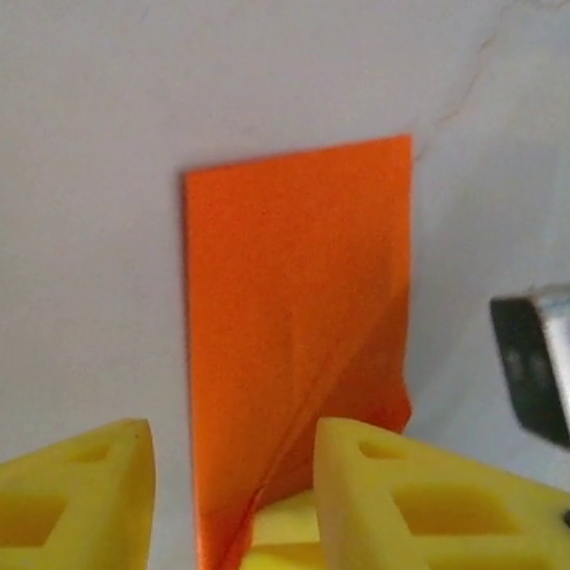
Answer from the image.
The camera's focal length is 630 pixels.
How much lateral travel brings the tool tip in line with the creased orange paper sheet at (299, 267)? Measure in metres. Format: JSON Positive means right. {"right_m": 0.020}
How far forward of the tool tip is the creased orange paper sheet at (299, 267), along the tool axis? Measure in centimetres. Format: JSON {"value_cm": 9.0}
